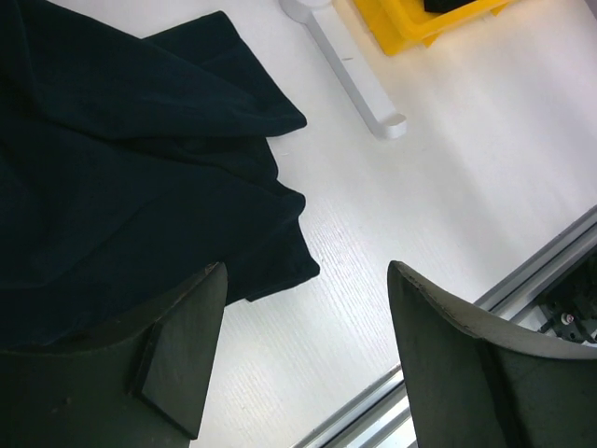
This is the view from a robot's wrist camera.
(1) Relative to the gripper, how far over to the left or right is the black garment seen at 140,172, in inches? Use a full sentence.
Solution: The lateral shift required before the jaws line up with the black garment seen at 140,172 is 5.1 in to the left.
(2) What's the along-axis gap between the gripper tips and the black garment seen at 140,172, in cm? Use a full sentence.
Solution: Looking down the gripper's axis, the fingertips are behind the black garment seen at 140,172 by 13.0 cm.
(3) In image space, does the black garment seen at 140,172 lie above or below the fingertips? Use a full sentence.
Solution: The black garment seen at 140,172 appears above the fingertips in the shot.
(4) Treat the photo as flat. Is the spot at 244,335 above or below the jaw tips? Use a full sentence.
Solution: In the photo, the spot at 244,335 is below the jaw tips.
